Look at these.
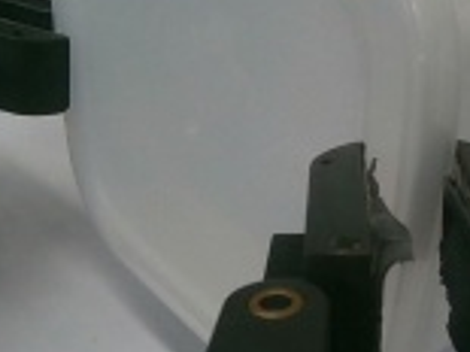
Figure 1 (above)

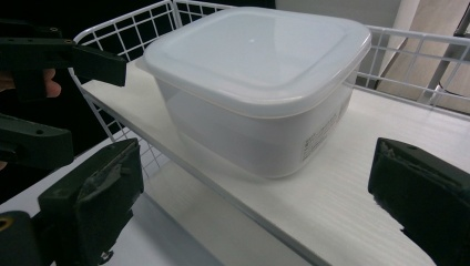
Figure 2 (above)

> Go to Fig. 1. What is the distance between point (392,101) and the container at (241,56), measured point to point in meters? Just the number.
0.057
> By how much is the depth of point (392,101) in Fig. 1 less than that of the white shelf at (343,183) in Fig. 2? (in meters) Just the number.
0.046
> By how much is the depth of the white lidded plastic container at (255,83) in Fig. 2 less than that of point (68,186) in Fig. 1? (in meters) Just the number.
0.187
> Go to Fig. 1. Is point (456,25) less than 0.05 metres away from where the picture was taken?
no
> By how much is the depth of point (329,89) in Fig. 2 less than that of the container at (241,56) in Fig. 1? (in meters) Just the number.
0.032
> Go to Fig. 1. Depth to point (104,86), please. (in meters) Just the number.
0.195
